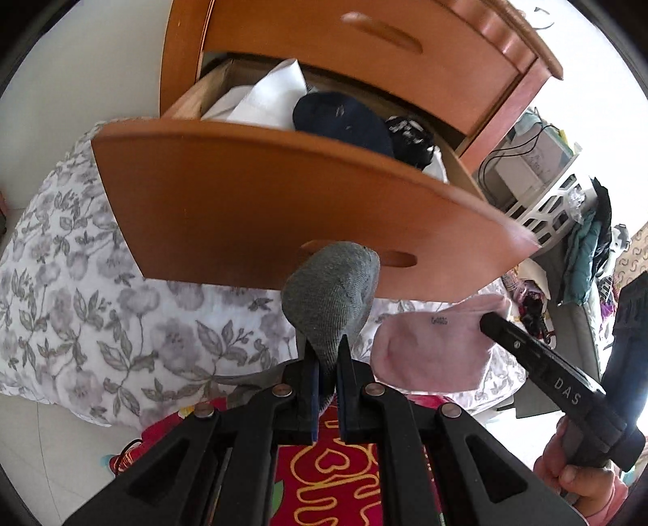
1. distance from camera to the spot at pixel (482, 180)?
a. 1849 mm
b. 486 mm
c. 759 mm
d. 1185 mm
c.
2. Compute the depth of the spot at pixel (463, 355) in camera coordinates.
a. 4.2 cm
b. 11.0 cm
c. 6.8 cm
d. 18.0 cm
d.
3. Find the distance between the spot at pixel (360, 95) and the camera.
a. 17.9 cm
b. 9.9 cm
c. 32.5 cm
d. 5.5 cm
c.
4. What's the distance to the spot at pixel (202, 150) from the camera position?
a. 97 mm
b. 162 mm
a.
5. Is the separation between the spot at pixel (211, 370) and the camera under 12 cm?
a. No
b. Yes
a.
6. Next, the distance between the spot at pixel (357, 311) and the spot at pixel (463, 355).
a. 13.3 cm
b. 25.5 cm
a.
